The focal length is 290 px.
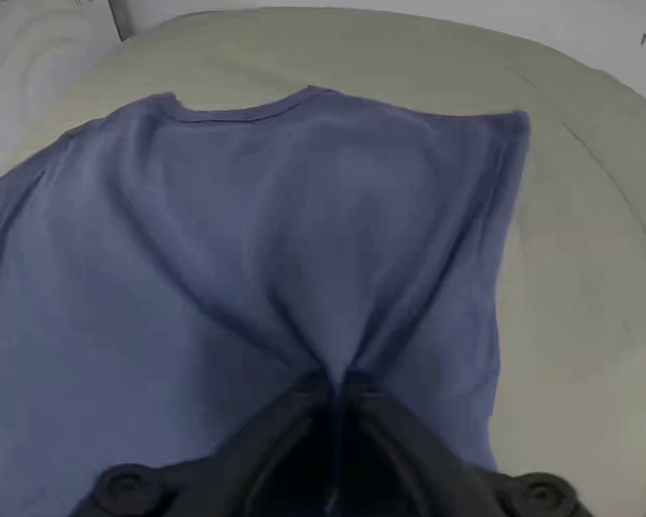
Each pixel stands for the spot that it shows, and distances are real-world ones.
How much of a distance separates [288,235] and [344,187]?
0.148 ft

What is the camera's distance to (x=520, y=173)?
0.571 feet

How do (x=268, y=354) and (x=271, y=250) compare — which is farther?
(x=271, y=250)

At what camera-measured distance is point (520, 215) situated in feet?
0.505

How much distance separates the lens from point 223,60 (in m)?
0.296

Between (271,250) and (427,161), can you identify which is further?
(427,161)

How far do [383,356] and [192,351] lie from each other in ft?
0.281

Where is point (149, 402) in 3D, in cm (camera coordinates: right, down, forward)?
(-8.1, 6.6, 10.9)

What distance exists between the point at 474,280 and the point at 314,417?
100 mm

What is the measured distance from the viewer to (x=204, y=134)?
202mm

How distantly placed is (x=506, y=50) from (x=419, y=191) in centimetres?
47.4

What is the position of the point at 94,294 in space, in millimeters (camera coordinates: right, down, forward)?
(-134, 22, 137)

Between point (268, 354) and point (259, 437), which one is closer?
point (259, 437)

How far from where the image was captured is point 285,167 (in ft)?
0.577

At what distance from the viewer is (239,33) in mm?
370

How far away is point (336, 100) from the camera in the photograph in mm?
218

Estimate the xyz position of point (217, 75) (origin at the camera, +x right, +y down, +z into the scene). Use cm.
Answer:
(-12.0, -20.0, 26.8)

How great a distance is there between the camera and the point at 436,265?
0.451ft

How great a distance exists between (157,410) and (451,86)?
0.349m

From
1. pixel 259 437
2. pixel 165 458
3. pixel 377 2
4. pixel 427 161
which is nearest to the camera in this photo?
pixel 259 437

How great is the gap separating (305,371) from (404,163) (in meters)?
0.139

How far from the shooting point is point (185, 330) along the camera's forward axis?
0.126m

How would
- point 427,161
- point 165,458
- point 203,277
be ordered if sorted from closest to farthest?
point 165,458 → point 203,277 → point 427,161
